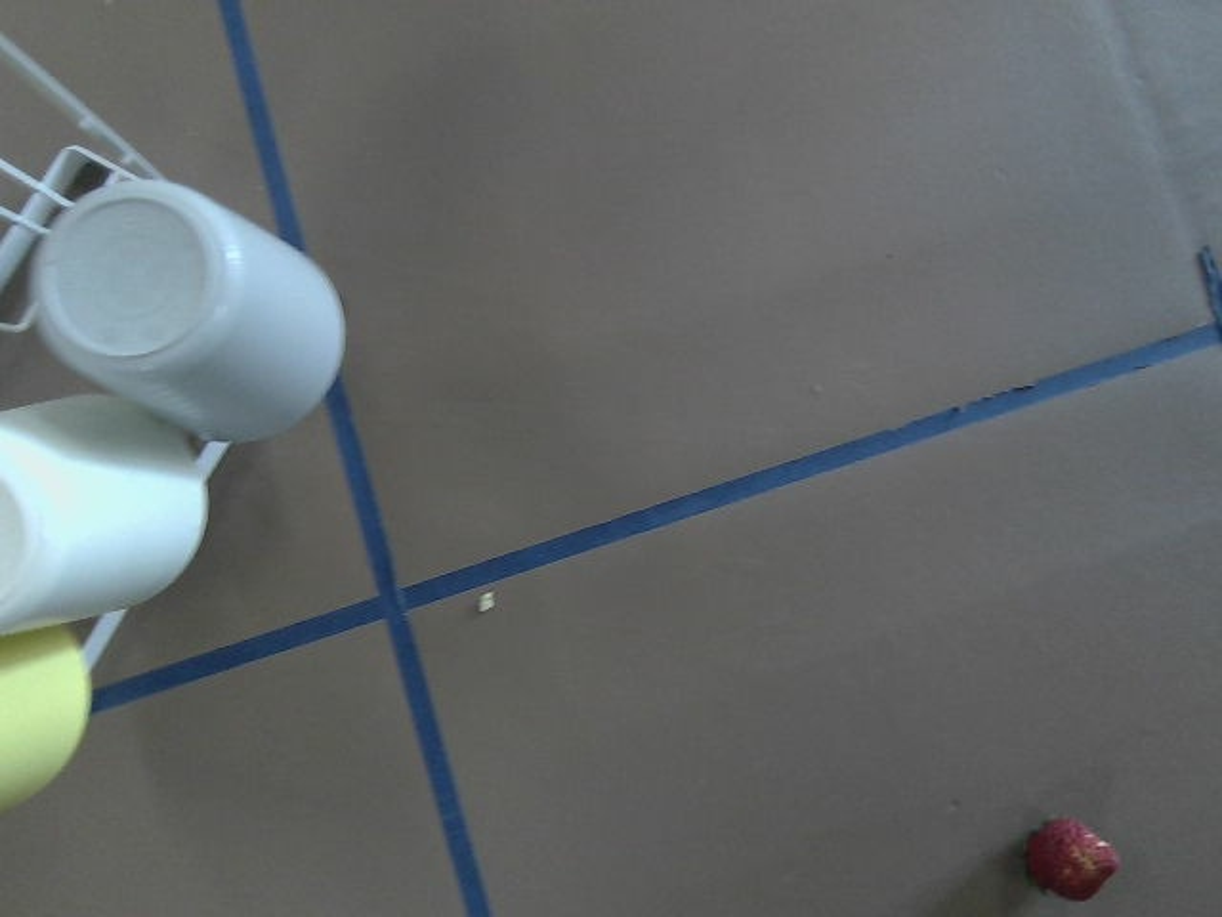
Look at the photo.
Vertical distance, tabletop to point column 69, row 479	5.6 in
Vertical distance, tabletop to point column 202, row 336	5.4 in
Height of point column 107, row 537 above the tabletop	5.2 in
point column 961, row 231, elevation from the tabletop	0.0 in
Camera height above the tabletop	15.5 in
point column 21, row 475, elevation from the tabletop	6.1 in
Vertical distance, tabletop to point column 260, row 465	0.0 in
